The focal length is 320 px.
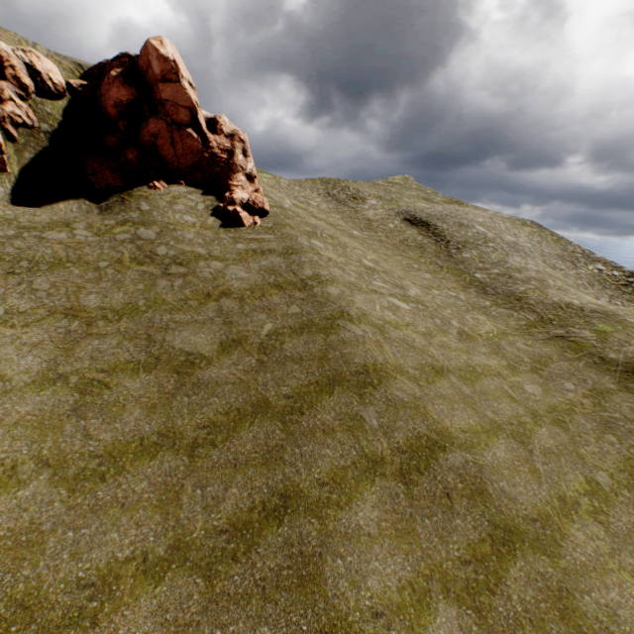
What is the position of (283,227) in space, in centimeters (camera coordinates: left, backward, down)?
(219, -2092, -592)

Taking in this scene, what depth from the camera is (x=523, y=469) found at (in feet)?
37.8

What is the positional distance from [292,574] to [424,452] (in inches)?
218

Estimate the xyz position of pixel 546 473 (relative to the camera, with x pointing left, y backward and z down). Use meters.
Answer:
(-8.52, -11.77, 5.79)

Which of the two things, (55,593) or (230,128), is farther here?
(230,128)

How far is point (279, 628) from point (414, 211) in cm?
4149

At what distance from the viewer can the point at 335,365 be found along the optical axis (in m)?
12.9

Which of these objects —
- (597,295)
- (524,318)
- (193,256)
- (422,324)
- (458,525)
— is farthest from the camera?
(597,295)

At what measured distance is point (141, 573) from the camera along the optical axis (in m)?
7.58

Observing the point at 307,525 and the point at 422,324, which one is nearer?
the point at 307,525

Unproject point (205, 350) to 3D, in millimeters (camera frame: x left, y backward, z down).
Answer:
(4474, -12727, 1332)

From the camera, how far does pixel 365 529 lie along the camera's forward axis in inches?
348

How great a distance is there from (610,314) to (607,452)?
14.4m

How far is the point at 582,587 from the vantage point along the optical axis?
8.66 metres

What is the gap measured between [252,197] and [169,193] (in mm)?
5329

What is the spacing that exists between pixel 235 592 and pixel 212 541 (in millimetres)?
1274

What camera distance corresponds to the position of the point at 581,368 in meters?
18.6

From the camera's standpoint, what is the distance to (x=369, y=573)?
8055 mm

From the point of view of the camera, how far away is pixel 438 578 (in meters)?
8.37

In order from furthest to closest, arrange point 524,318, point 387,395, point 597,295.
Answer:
point 597,295
point 524,318
point 387,395

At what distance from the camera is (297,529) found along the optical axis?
855 centimetres

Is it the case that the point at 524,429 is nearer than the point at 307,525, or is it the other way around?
the point at 307,525

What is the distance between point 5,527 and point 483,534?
12603 millimetres
